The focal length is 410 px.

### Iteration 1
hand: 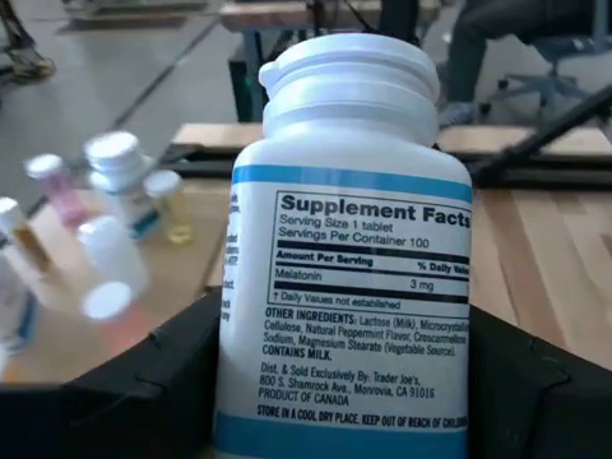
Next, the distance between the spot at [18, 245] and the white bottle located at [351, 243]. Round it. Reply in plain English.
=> It comes to 0.33 m.

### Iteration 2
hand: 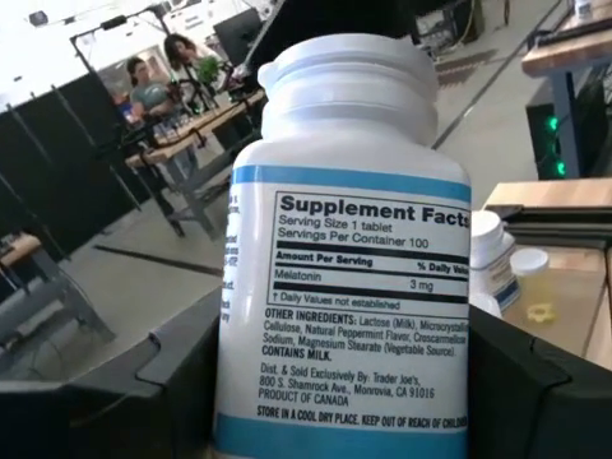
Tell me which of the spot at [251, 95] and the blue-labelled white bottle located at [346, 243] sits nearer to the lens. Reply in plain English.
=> It looks like the blue-labelled white bottle located at [346, 243] is nearer.
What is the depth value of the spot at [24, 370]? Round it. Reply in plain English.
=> Maybe 2.79 m.
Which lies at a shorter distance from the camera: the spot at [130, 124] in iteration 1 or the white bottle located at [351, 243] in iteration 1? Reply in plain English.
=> It's the white bottle located at [351, 243] in iteration 1.
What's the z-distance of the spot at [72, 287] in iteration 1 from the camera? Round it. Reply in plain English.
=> It's roughly 0.32 m from the lens.

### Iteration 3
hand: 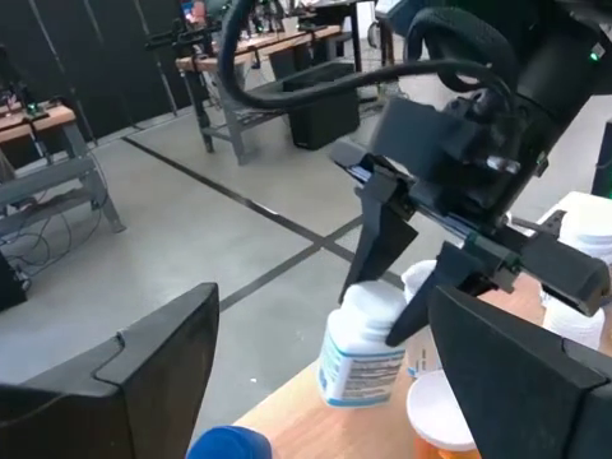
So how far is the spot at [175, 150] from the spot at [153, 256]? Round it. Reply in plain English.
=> Best guess: 2.02 m.

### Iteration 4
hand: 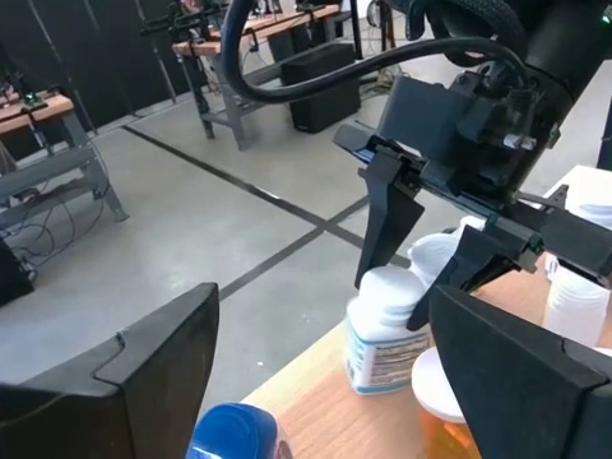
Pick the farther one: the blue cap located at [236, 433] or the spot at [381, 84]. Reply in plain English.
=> The spot at [381, 84], by depth.

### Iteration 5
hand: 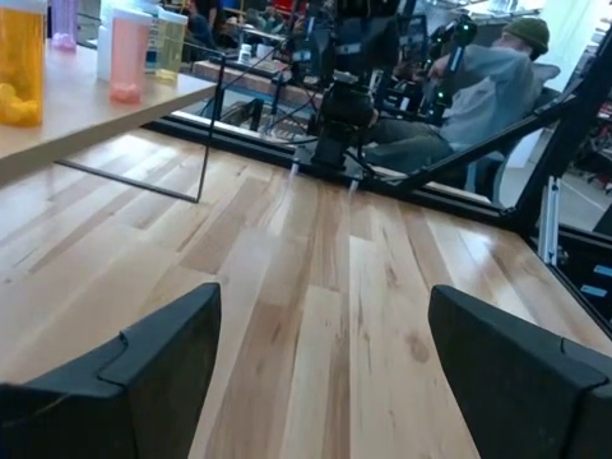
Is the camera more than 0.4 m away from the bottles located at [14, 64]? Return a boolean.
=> false
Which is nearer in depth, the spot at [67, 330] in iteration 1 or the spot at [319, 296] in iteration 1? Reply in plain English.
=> The spot at [319, 296] in iteration 1 is the nearer one.
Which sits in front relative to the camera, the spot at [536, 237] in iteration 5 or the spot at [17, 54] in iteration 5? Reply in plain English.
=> Going with the spot at [17, 54] in iteration 5.
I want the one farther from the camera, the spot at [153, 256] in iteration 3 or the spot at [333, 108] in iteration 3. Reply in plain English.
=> The spot at [333, 108] in iteration 3 is the more distant one.
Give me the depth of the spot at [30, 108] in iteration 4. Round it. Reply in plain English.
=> Estimated at 2.24 m.
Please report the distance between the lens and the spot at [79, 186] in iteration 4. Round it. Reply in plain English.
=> Depth: 2.74 m.
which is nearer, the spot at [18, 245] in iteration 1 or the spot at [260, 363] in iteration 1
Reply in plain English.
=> the spot at [260, 363] in iteration 1
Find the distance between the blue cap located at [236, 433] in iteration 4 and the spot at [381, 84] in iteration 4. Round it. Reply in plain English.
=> Around 4.30 m.
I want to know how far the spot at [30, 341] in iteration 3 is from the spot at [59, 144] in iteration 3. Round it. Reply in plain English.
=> About 1.63 m, straight-line.
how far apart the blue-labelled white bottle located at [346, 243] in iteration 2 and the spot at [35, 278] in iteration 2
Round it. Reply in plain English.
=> I'd say 3.52 m.
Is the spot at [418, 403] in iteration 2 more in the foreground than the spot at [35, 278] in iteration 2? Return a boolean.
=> true
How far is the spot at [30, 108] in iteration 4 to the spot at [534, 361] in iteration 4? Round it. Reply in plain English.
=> They're about 2.76 m apart.
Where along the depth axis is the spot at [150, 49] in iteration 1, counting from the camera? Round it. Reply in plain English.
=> The depth is 3.91 m.
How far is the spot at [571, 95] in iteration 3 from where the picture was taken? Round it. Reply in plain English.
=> Roughly 0.18 m.
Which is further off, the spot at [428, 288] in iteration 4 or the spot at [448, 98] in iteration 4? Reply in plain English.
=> The spot at [428, 288] in iteration 4 is further away.
